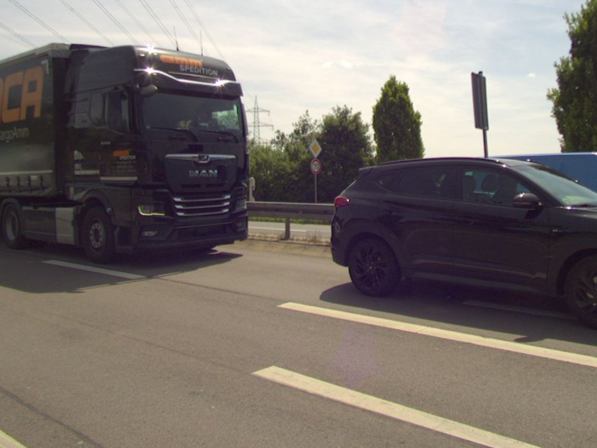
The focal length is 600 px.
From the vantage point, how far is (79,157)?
1082 cm

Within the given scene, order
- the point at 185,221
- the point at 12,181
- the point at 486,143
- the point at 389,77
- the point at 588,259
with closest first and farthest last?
the point at 588,259 → the point at 486,143 → the point at 185,221 → the point at 12,181 → the point at 389,77

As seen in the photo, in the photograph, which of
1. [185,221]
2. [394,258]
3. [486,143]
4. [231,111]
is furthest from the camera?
[231,111]

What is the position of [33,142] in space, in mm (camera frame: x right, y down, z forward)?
(-5234, -1580, 11923)

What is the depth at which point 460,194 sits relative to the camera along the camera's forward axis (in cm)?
668

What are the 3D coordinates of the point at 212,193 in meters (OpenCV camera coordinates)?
(-1.53, -0.54, 10.78)

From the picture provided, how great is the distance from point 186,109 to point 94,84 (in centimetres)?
231

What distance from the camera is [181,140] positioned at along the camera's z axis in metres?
10.0

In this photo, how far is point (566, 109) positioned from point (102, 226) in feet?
65.2

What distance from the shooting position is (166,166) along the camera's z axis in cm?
984

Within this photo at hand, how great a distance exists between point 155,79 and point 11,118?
4.59m

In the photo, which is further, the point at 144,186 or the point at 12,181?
the point at 12,181

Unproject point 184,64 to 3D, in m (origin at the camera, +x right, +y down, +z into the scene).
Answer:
(-2.01, -2.71, 10.35)

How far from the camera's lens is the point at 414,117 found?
3013 cm

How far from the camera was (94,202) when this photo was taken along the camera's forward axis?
11.0 metres

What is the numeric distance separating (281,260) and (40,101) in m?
5.66

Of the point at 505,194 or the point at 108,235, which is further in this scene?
the point at 108,235

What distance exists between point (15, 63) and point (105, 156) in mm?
4076

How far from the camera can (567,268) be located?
5.82 metres

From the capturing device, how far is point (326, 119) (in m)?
54.1

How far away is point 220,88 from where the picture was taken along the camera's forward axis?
10741 millimetres

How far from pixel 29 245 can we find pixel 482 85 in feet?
31.9

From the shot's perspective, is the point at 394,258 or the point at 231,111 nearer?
the point at 394,258
